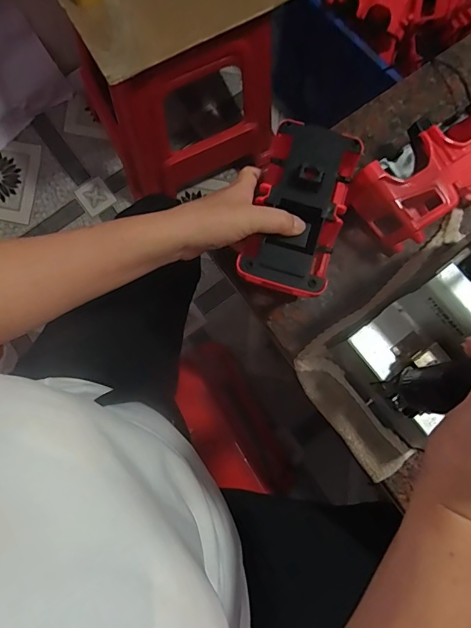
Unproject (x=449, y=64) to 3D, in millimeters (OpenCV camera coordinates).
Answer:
(250, -292, 504)

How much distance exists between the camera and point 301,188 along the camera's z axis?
373 mm

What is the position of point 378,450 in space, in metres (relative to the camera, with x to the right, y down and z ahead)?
(0.135, 0.129, 0.405)

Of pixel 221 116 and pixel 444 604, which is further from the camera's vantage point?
pixel 221 116

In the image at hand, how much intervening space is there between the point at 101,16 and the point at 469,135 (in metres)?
0.569

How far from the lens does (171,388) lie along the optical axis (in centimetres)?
58.7

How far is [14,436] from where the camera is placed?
0.181 metres

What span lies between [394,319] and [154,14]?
596 mm

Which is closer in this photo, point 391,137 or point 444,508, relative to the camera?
point 444,508

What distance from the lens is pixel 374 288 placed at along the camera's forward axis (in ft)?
1.475

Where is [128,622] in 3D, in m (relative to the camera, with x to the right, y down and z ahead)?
(-0.042, 0.122, 0.170)

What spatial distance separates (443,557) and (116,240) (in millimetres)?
296

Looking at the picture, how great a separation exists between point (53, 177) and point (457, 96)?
105.8cm

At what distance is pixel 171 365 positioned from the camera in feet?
1.920

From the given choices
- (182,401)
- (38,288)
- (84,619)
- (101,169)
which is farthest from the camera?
(101,169)

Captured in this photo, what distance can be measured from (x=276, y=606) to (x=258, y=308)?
20.00 inches

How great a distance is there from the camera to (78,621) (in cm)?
16.0

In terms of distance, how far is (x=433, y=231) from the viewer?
1.530ft

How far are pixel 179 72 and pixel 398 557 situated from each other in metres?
0.772

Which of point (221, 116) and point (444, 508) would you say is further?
point (221, 116)

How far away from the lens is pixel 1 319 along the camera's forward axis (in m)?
0.332

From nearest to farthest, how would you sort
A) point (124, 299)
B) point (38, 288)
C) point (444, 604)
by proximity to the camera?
point (444, 604) → point (38, 288) → point (124, 299)

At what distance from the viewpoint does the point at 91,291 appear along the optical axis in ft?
1.173
